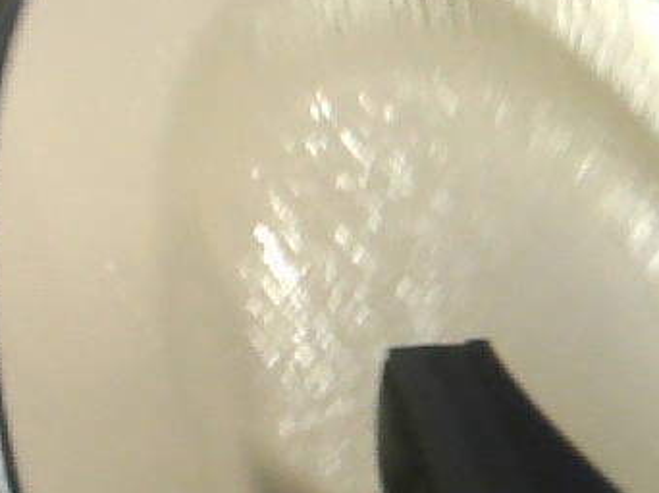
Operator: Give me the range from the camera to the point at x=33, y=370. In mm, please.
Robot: 100 mm
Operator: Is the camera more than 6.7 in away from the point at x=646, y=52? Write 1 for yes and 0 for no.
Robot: 1
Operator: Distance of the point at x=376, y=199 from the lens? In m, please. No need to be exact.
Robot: 0.18 m
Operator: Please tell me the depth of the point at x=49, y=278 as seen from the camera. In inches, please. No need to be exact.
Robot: 4 in
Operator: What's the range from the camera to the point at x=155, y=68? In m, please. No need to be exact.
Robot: 0.14 m
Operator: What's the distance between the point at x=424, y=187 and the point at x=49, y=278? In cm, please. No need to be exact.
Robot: 10 cm
